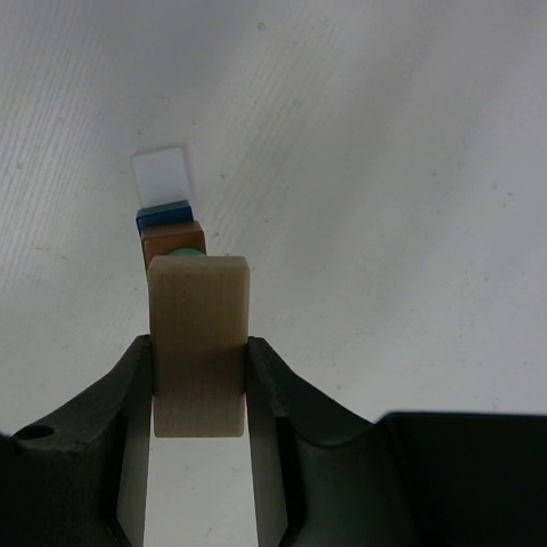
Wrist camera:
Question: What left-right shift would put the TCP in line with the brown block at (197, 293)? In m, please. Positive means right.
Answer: -0.002

